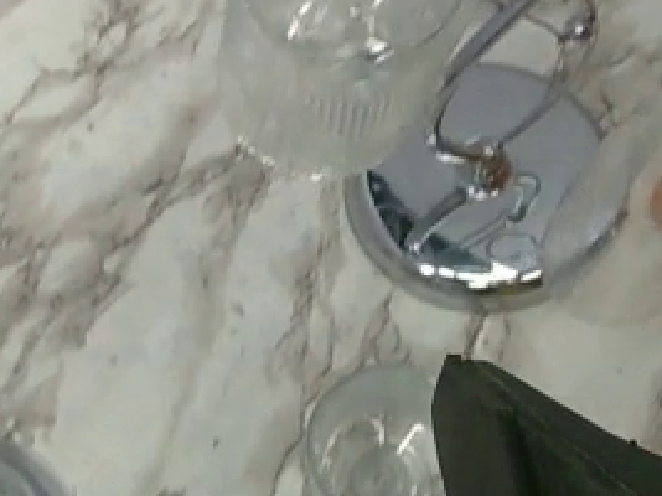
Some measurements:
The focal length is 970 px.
Where along the depth axis is the point at (115, 296), counting from the camera?
Answer: about 54.4 cm
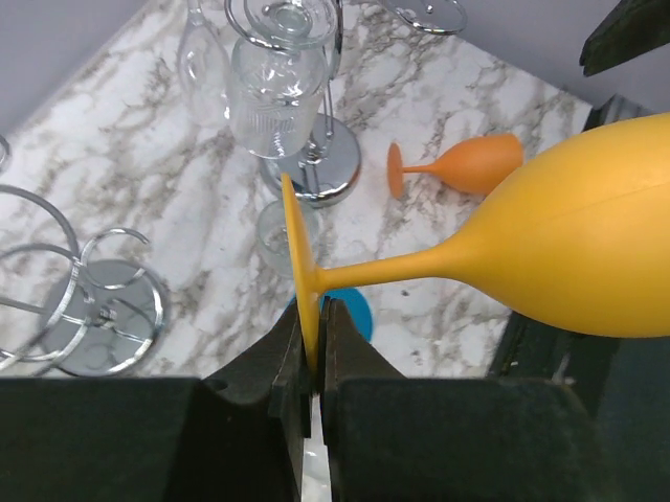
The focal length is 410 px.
Where along the depth axis is the point at (540, 226), counting from the camera?
Answer: about 12.6 cm
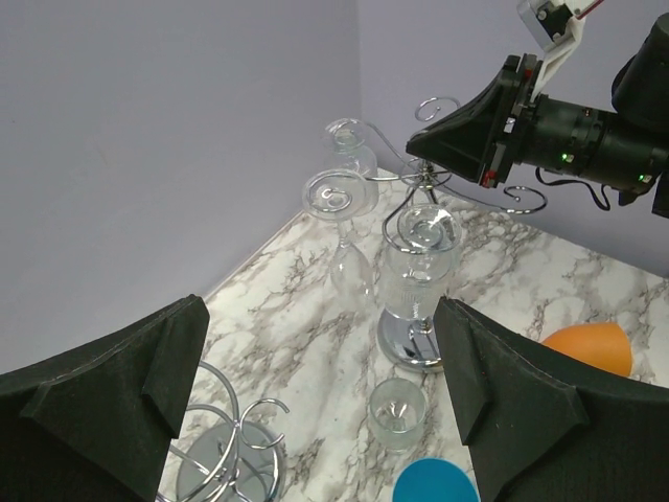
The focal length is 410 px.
Where along the depth axis is the point at (544, 127), counting from the camera?
Answer: about 33.2 cm
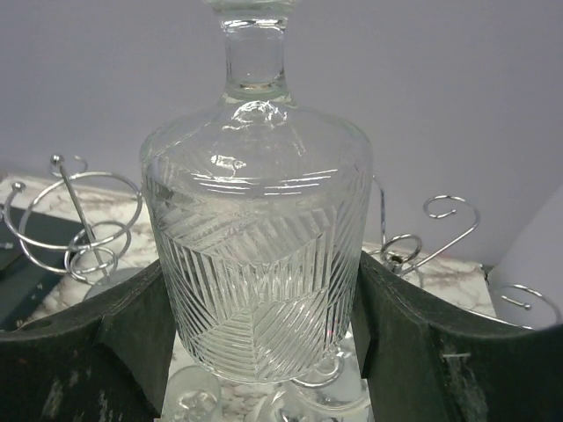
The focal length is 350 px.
Where along the depth axis is the point at (54, 54), counting from the camera?
Answer: about 61.1 cm
